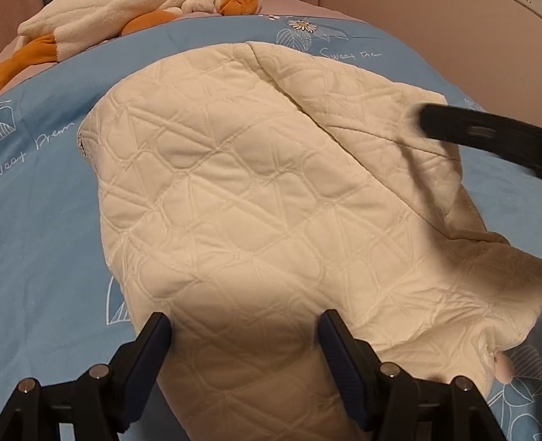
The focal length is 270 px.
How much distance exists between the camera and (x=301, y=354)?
0.102 m

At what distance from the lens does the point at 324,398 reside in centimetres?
8.6

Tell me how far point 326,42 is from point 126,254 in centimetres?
59.0

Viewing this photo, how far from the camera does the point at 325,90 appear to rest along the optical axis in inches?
6.10

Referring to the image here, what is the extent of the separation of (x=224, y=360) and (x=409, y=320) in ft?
0.322

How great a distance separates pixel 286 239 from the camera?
13.3cm

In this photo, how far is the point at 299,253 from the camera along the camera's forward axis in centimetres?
13.0

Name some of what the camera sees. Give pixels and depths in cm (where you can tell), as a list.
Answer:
- blue floral duvet (5,268)
- cream quilted garment (248,205): 13.6 cm

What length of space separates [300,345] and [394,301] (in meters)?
0.063

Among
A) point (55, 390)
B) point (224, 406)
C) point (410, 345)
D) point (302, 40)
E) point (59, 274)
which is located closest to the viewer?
point (55, 390)

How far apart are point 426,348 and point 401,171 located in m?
0.108

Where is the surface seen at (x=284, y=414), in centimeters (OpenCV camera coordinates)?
(0.7, 7.2, 8.3)

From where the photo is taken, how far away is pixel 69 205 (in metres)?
0.216

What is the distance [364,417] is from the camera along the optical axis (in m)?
0.058

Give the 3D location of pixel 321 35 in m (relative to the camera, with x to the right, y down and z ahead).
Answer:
(0.121, -0.419, 0.505)

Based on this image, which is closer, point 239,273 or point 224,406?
point 224,406

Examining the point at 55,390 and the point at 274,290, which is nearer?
the point at 55,390

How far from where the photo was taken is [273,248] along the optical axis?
0.129 metres
